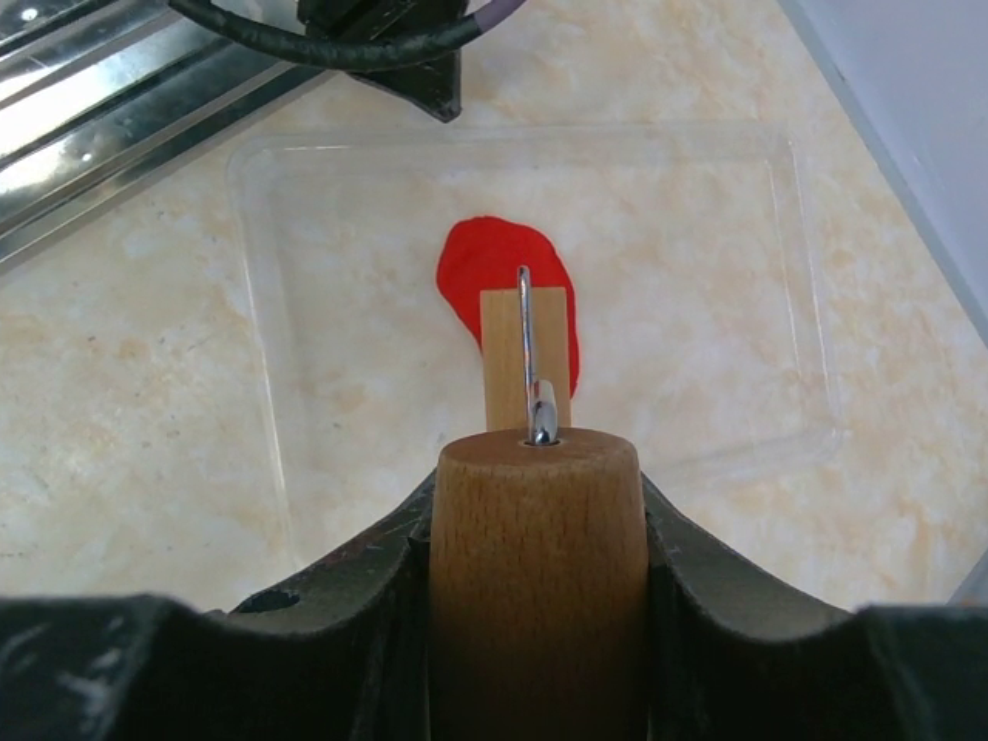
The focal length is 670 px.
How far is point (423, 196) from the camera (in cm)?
40.1
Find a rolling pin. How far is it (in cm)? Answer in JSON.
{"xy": [539, 521], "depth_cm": 8.8}
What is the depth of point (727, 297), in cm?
47.5
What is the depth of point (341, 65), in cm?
29.2
